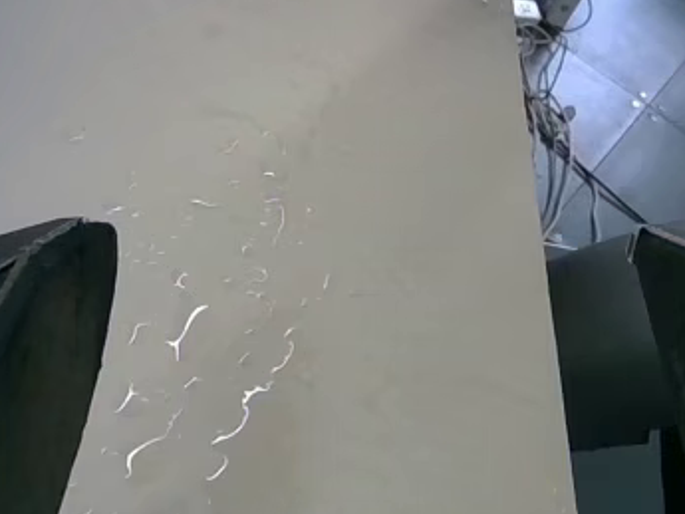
* **camera range to the surface at [380, 306]:** 21.4 centimetres
* **the surface at [225, 417] depth value:** 18.4 centimetres
* **the surface at [402, 437] distance from viewpoint:** 19.3 centimetres
* **the surface at [477, 44] distance from lens:** 27.7 centimetres
* **the surface at [201, 102]–the surface at [402, 437] distance:** 11.1 centimetres
* **the surface at [215, 205] range from camera:** 21.4 centimetres
* **lens-to-surface at [201, 102] distance:** 22.9 centimetres
* **depth to the surface at [338, 86]:** 24.8 centimetres
